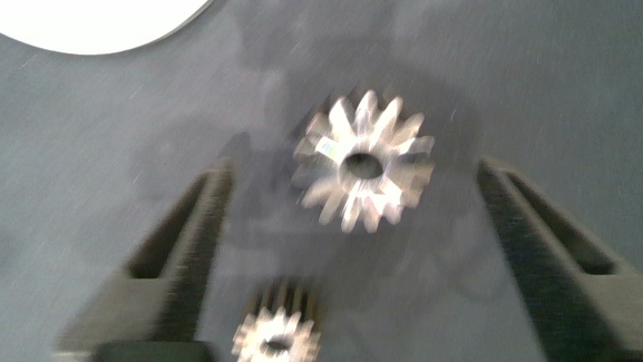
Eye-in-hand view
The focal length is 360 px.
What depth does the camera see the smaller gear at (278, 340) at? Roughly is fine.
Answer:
It's roughly 0.17 m from the lens.
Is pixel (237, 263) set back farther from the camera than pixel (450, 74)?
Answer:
Yes
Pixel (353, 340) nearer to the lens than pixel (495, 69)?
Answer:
No
